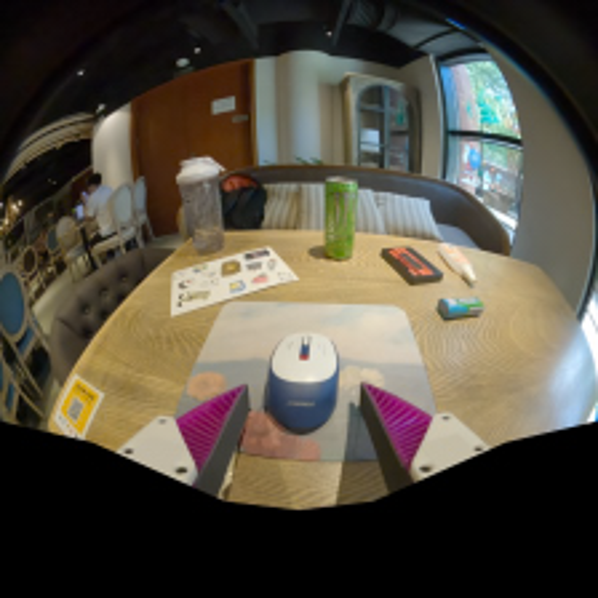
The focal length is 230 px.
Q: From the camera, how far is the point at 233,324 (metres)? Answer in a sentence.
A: Its depth is about 0.31 metres.
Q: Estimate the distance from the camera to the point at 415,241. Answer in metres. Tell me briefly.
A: Somewhere near 0.53 metres.
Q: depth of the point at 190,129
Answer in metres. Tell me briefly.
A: Depth: 2.28 metres.
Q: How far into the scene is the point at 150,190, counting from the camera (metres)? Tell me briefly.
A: Approximately 2.72 metres.
